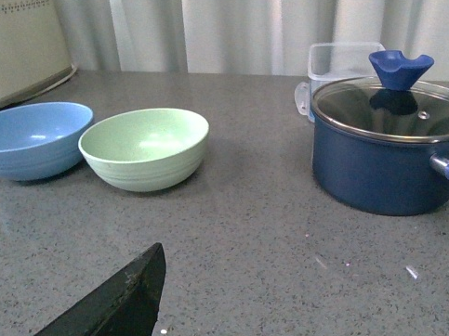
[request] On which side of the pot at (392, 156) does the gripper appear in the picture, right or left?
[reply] left
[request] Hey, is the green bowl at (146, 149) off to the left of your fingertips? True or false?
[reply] True.
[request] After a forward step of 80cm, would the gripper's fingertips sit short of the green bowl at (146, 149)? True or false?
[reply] False.
